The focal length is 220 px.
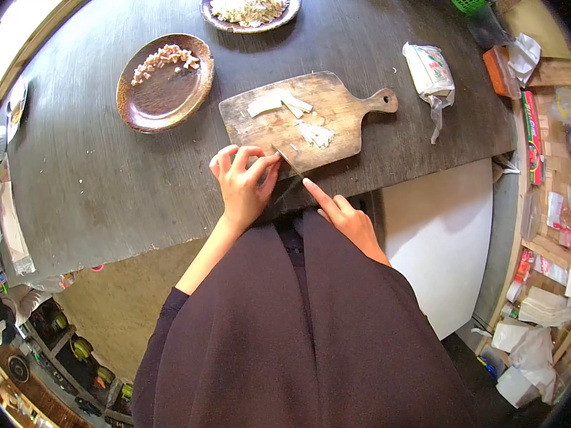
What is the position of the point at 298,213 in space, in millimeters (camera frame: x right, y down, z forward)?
(23, 0, 377)

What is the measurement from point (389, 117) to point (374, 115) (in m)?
0.036

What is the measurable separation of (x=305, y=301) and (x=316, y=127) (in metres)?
0.277

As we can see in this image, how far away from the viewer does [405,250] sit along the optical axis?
539 millimetres

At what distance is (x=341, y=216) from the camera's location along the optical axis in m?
0.319

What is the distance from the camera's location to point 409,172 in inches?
15.62

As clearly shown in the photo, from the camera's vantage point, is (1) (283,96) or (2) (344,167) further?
(2) (344,167)

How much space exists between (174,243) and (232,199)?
16.7cm

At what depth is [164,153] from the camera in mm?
342

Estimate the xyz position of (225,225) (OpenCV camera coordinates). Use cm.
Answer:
(-9.5, 1.8, 34.3)

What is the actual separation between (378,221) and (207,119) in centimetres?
47.8

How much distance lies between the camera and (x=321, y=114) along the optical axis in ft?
1.119

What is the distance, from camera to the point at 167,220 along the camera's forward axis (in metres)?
0.375

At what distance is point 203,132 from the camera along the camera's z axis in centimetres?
34.2

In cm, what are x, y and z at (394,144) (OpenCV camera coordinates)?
(21.4, -13.5, 38.2)

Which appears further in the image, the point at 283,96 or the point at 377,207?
the point at 377,207

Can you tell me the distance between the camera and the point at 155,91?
0.990 feet

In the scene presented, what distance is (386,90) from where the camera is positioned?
34.0 cm

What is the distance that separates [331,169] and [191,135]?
0.832 feet

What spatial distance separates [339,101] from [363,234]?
226mm
